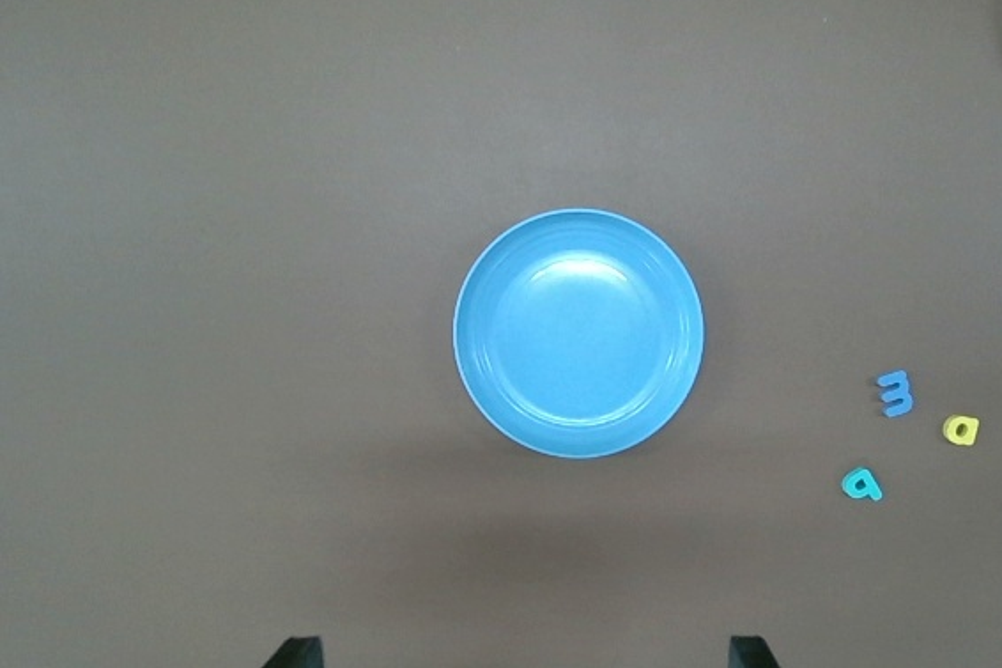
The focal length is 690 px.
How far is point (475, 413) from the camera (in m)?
0.58
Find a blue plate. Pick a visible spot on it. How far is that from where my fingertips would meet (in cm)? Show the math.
Where the fingertips would meet: at (528, 652), depth: about 16.4 cm
Blue plate: at (579, 321), depth: about 56.0 cm
Ahead = object depth - fingertip depth = 56.0 - 16.4 = 39.6 cm
Right of the fingertips: about 1.7 cm
Down from the fingertips: about -12.0 cm
Total distance = sqrt(ahead^2 + right^2 + down^2) = sqrt(39.6^2 + 1.7^2 + (-12.0)^2) = 41.4 cm
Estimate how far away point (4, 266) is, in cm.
55.6
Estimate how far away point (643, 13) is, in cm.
52.9
